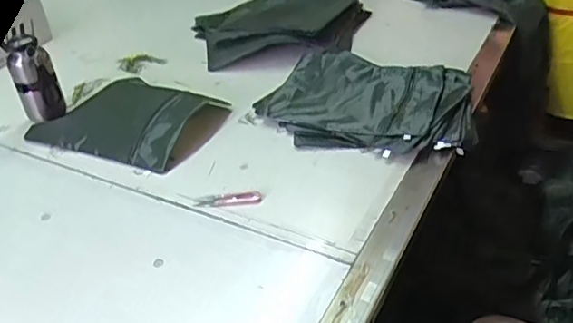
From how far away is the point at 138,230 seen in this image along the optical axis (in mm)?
766

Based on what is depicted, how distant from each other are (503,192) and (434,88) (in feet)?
1.169

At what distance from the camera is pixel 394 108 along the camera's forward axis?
101.0 cm

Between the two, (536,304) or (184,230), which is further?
(536,304)

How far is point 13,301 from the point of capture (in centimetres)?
68.7

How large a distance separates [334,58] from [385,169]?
0.381 metres

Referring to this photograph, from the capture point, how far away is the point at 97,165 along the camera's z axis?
914 millimetres

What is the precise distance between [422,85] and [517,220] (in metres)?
0.410

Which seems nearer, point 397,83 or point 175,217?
point 175,217

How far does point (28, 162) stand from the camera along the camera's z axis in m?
0.939

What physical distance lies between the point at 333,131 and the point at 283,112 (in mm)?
109

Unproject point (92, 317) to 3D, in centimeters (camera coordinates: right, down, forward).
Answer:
(-24.1, 19.3, 66.3)

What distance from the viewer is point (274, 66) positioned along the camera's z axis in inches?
46.11

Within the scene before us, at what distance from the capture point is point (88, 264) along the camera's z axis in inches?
28.73

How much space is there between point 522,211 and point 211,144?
0.721m

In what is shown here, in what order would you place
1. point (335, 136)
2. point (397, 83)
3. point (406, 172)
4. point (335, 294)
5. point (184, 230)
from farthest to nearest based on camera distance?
point (397, 83), point (335, 136), point (406, 172), point (184, 230), point (335, 294)

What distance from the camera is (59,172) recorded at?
903 mm

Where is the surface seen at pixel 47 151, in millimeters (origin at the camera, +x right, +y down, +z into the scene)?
(-430, -17, 960)

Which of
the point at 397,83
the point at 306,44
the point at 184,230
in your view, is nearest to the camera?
the point at 184,230

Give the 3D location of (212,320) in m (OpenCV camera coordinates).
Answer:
(-0.090, 0.193, 0.647)

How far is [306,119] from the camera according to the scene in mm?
989

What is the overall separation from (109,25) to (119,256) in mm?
1328
